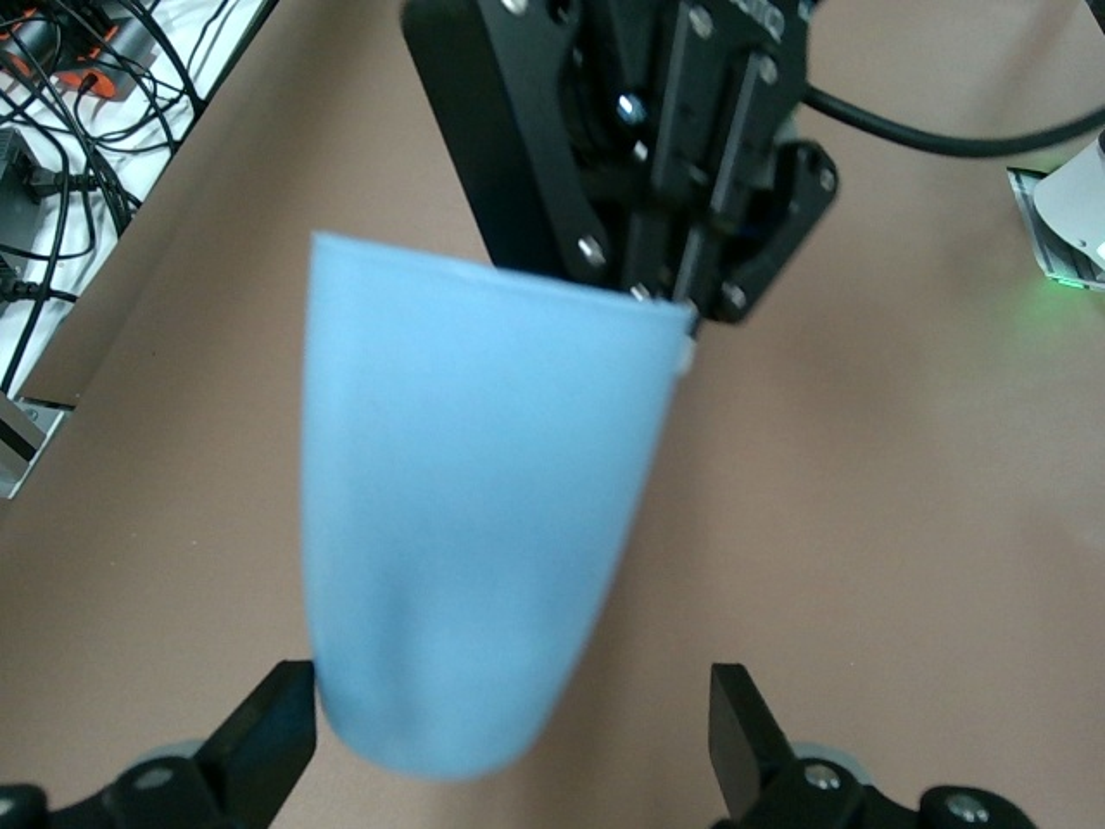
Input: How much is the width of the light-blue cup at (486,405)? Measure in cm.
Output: About 6.8 cm.
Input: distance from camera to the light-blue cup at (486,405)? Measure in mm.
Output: Roughly 119 mm from the viewpoint.
